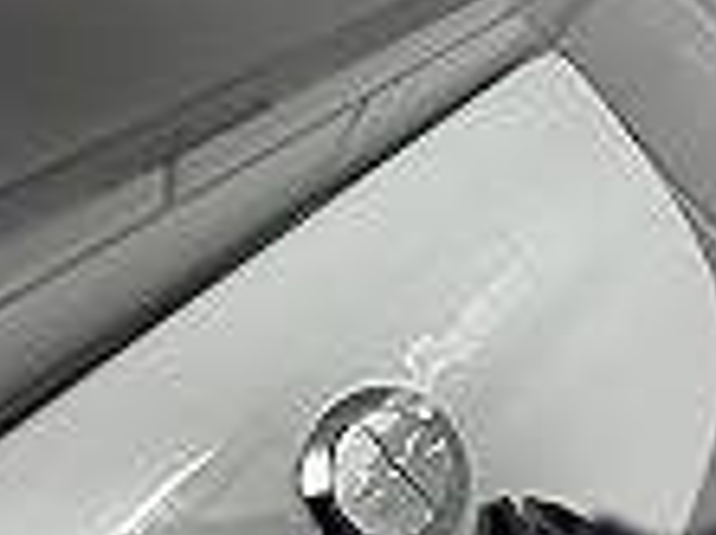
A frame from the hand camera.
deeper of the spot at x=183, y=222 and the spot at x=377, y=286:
The spot at x=377, y=286.
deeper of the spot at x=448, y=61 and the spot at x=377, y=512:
The spot at x=448, y=61.
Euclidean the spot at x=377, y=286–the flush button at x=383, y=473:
7.1 centimeters.
